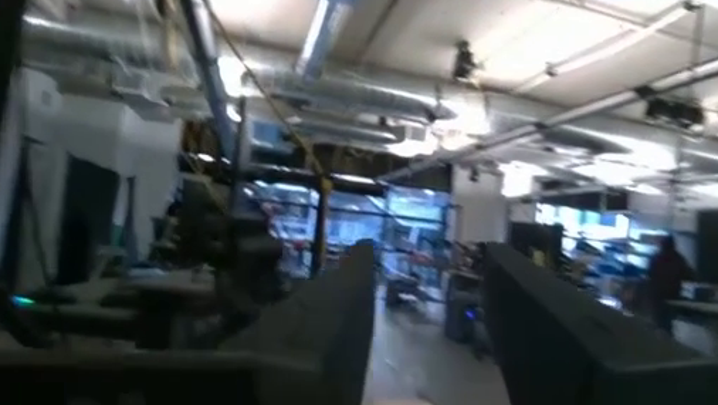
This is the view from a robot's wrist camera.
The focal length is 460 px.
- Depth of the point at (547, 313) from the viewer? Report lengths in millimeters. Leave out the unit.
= 72
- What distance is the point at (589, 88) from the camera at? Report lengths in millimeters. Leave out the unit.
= 4417
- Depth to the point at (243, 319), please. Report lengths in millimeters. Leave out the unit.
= 526
